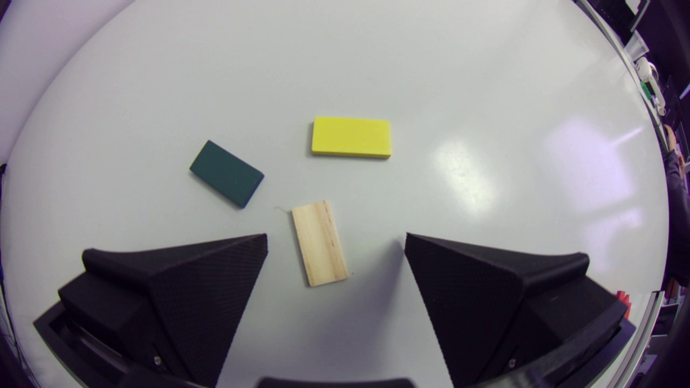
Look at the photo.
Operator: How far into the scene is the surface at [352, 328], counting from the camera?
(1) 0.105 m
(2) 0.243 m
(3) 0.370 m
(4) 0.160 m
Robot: 1
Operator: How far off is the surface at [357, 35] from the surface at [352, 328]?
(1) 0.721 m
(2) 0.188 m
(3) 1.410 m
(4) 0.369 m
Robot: 2
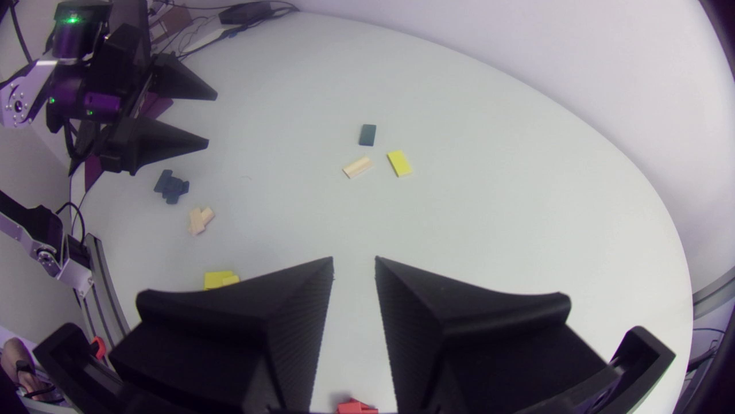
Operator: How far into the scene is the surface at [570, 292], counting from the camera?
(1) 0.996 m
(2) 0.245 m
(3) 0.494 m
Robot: 2
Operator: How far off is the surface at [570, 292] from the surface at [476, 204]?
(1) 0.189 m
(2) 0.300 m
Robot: 1
